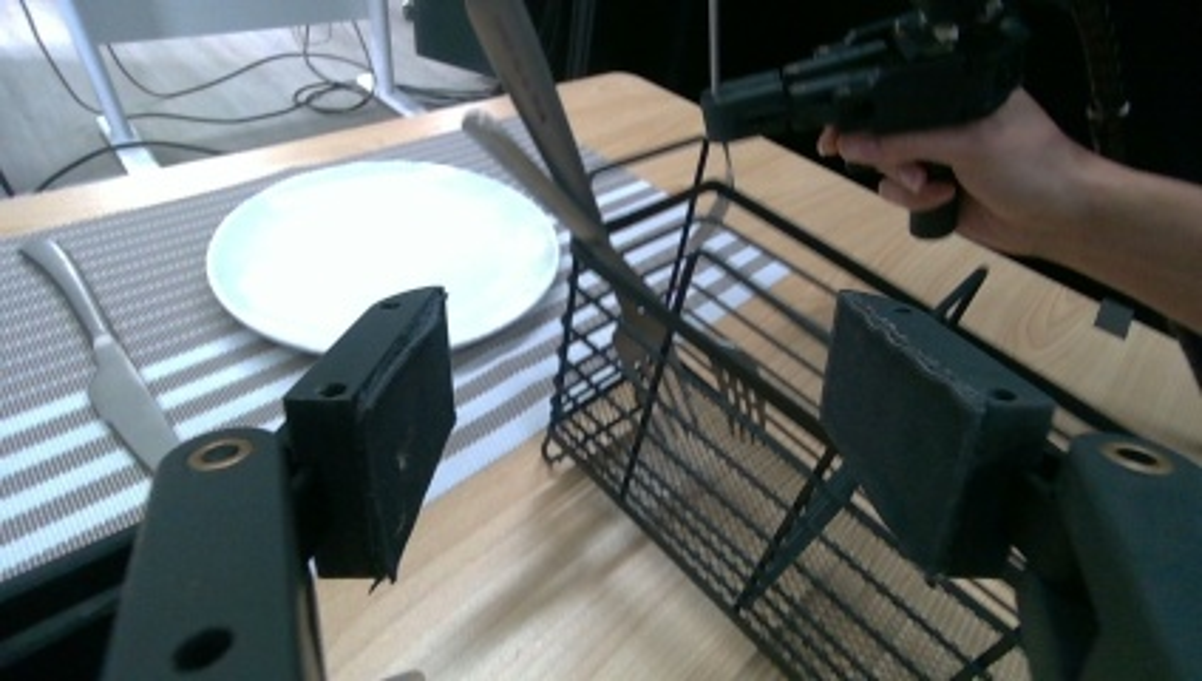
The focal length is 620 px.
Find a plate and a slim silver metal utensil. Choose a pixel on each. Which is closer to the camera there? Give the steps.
Plate: pixel (364, 231), depth: about 39.6 cm
Slim silver metal utensil: pixel (123, 404), depth: about 27.6 cm
Depths: 27.6 < 39.6
Answer: slim silver metal utensil
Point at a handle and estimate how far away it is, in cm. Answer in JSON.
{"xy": [43, 251], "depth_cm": 34.1}
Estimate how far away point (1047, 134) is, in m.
0.275
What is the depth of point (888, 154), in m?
0.292
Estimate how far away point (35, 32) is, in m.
1.829
